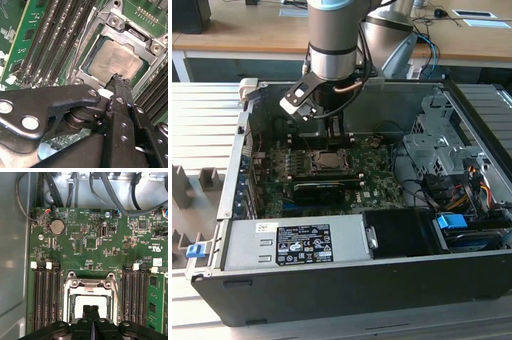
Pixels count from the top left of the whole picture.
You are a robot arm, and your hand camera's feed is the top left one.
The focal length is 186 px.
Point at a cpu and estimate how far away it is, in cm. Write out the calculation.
Pixel: (113, 59)
Endpoints: (96, 52), (133, 76)
Apparent size = √((133 - 96)² + (76 - 52)²) = 44 px
Physical size ≈ 4.3 cm
Distance from the camera = focal length · physical size / apparent size = 186 · 4.3 / 44 = 18.2 cm
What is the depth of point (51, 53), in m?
0.177
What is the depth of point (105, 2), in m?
0.154
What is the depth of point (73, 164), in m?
0.065
